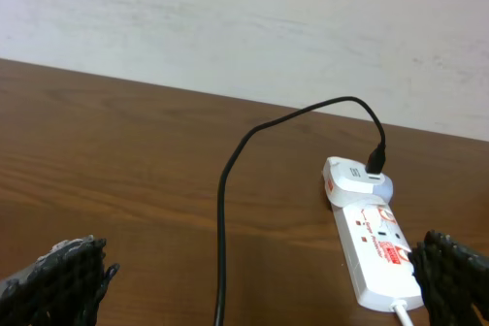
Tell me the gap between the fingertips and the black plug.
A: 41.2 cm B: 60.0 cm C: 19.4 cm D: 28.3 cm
D: 28.3 cm
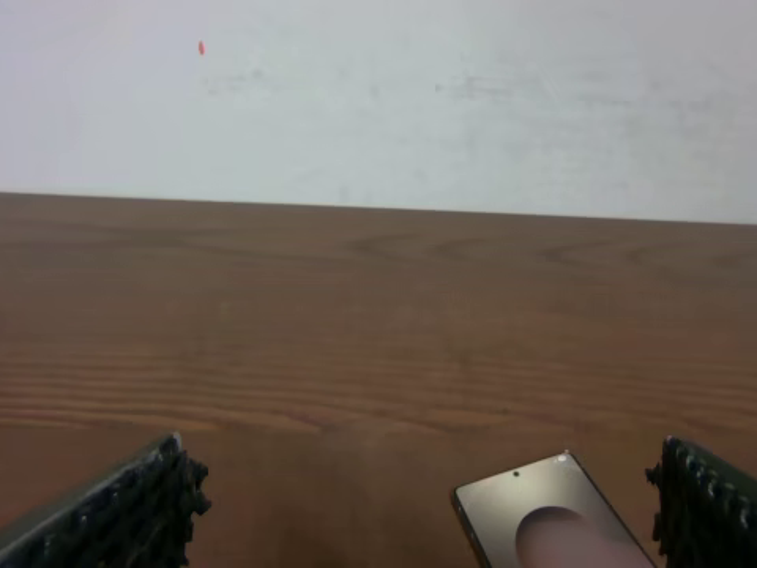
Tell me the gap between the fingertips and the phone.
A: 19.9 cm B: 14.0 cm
A: 19.9 cm
